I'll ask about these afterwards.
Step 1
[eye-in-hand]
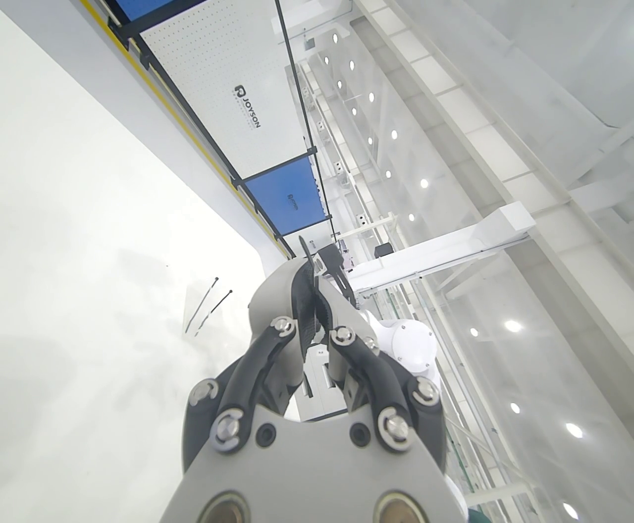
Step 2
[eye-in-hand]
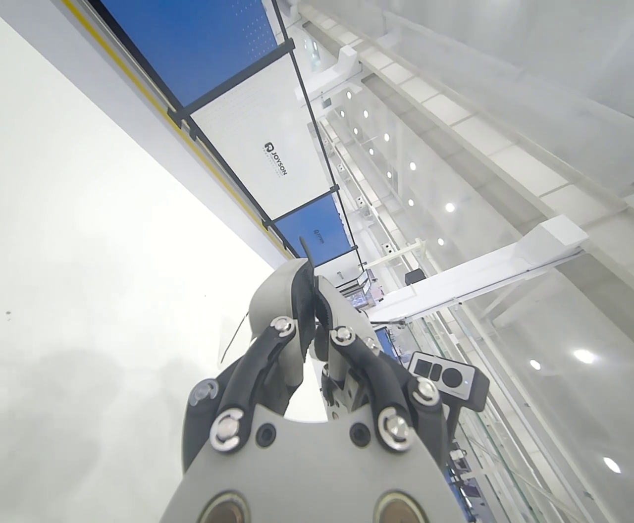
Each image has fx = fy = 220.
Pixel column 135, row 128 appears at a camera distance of 1.15 m.
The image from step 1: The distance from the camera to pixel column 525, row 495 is 3.57 m.
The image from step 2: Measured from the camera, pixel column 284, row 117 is 1.62 m away.
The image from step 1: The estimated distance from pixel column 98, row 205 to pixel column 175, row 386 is 0.23 m.
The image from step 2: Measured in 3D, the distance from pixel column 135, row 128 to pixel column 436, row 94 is 4.93 m.
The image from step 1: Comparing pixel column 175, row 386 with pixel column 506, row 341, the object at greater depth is pixel column 506, row 341.
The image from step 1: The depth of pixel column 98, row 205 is 0.25 m.
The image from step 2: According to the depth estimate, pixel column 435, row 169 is 4.24 m from the camera.
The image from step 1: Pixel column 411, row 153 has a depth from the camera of 4.29 m.
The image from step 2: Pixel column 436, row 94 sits 4.01 m from the camera.
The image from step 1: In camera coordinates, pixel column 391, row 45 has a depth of 3.93 m.
